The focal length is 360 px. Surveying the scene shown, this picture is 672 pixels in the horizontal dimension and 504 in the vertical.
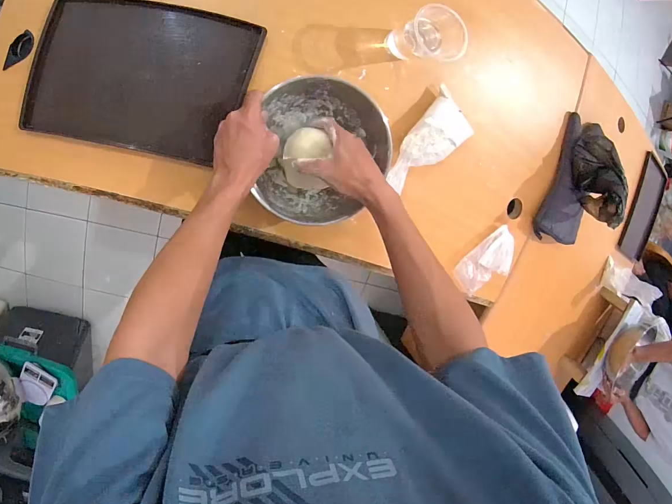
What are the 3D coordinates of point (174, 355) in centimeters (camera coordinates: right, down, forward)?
(-14.3, 9.1, 28.6)

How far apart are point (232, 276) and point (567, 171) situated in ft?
2.563

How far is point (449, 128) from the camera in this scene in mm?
575

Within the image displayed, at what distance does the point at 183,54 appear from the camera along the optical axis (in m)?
0.442

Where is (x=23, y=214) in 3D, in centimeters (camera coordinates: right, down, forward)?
(-121.8, -18.7, 100.4)

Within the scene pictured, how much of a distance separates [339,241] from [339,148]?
0.750ft

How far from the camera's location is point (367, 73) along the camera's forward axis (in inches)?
21.51

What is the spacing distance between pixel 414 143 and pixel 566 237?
19.40 inches

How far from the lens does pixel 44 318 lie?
1.140m

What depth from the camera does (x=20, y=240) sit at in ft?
3.340

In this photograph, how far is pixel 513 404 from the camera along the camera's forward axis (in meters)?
0.278

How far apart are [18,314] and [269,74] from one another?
4.819 feet

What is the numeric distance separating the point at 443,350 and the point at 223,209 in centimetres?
29.9

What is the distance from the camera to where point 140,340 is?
264mm

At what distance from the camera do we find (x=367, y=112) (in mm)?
522

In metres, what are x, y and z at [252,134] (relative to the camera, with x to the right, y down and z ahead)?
(-0.102, -0.152, 0.429)

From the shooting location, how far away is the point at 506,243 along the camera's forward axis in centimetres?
72.1
